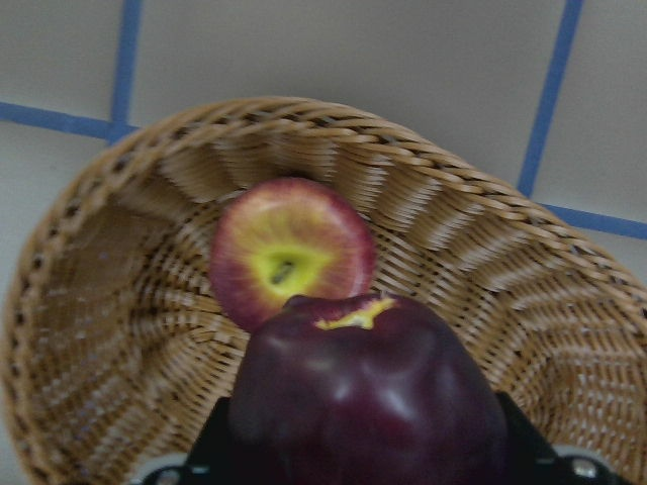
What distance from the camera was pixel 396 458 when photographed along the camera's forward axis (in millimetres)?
131

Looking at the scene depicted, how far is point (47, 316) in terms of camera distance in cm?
20.9

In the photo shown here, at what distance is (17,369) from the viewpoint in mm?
204

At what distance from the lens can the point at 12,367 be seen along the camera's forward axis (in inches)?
8.00

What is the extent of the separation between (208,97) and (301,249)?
0.381 ft

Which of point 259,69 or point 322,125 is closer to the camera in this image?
point 322,125

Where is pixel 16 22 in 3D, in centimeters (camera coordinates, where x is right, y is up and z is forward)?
(-16.2, 11.6, 24.5)

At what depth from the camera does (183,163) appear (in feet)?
0.68

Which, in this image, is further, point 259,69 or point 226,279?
point 259,69

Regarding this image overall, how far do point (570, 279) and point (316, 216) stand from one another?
13.2 cm

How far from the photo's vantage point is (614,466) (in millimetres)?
252

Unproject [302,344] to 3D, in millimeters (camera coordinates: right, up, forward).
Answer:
(-7, -31, 144)

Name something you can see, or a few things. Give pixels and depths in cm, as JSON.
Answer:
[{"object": "red apple", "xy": [290, 253], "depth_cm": 19.5}, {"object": "maroon apple", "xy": [370, 404], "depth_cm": 13.2}]

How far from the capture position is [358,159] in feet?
0.71

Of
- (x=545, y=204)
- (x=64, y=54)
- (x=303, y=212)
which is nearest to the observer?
(x=303, y=212)

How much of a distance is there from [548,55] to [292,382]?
0.775 ft

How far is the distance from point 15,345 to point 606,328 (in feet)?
0.92

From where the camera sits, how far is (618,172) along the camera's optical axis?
277 millimetres
